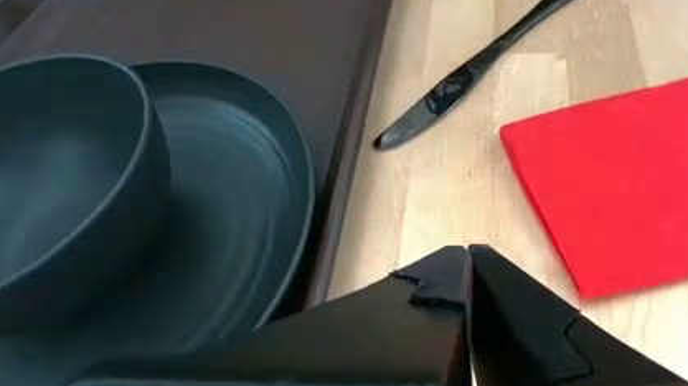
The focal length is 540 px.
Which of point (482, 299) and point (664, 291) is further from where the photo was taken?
point (664, 291)

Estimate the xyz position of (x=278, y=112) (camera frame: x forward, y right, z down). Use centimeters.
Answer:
(31.2, -3.7, -4.6)

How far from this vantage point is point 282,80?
378mm

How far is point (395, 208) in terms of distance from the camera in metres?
0.296

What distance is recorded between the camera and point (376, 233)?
0.288 meters

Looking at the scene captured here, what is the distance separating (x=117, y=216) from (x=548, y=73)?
0.863ft

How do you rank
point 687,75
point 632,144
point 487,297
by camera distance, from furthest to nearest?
point 687,75, point 632,144, point 487,297

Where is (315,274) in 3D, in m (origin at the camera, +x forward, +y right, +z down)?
(0.256, -0.013, 0.038)

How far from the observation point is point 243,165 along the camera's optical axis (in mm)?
316

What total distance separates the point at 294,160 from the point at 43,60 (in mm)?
142

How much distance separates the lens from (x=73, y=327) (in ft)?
0.919

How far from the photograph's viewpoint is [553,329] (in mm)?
67

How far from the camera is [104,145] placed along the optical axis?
0.994 feet

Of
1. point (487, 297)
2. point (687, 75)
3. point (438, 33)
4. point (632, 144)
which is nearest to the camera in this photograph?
point (487, 297)

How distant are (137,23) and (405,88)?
0.801ft

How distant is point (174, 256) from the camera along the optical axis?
0.964 ft

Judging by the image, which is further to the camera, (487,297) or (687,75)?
(687,75)

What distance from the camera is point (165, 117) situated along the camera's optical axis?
13.82 inches

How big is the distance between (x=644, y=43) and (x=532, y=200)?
6.02 inches

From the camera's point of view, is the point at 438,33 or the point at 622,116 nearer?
the point at 622,116

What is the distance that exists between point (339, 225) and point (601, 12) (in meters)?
0.251

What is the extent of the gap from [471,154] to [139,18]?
0.312 m

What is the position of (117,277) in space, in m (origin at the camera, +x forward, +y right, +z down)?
(0.252, -0.101, 0.038)
